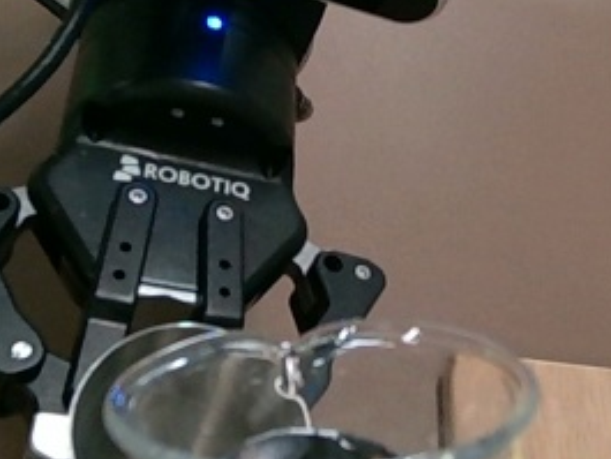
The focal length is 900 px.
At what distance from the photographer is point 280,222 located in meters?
0.246

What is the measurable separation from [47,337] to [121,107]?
0.144 meters

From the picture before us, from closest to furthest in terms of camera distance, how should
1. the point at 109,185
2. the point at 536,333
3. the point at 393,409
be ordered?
1. the point at 393,409
2. the point at 109,185
3. the point at 536,333

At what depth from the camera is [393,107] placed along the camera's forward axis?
480 mm

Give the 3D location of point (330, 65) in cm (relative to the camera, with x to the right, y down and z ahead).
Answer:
(1.5, -9.1, 49.0)

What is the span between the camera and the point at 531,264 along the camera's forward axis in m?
0.431

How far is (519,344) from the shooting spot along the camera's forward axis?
40.0 centimetres

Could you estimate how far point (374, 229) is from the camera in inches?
16.81

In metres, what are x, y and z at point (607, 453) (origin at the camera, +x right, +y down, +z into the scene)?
(0.122, 0.090, 0.354)

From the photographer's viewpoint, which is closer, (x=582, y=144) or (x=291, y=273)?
(x=291, y=273)

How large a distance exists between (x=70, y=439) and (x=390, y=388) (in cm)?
7.6

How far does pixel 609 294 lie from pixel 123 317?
0.936ft

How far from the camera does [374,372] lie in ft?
0.497

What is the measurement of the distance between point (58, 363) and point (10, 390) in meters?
0.011

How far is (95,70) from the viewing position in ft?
0.805

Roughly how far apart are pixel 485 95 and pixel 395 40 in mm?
62

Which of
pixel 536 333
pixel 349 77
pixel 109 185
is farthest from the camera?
pixel 349 77

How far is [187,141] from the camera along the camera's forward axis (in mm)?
247

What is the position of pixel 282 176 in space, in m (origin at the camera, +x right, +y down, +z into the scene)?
(-0.006, -0.015, 0.256)

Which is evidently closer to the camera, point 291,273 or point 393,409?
point 393,409

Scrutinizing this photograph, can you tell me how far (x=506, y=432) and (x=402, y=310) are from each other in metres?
0.270

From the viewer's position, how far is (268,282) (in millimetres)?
242
